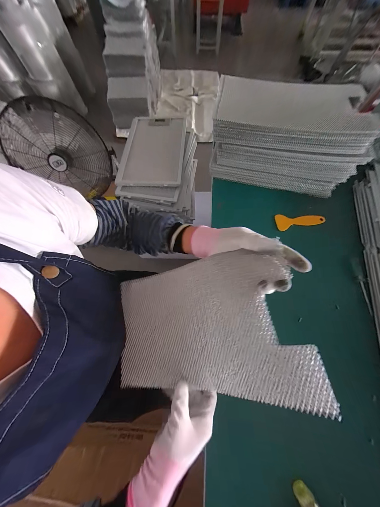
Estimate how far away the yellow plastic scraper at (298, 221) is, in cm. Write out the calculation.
Opposite edges: (274, 221), (324, 222)
Actual size ≈ 13.2 cm
Apparent size = √((324 - 274)² + (222 - 221)²) = 50 px
Focal length ≈ 160 px
Distance = focal length · actual size / apparent size = 160 · 13.2 / 50 = 42.2 cm
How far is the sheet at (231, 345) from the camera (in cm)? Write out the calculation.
Opposite edges: (121, 371), (339, 404)
Actual size ≈ 37.0 cm
Apparent size = √((339 - 121)² + (404 - 371)²) = 220 px
Distance = focal length · actual size / apparent size = 160 · 37.0 / 220 = 26.9 cm
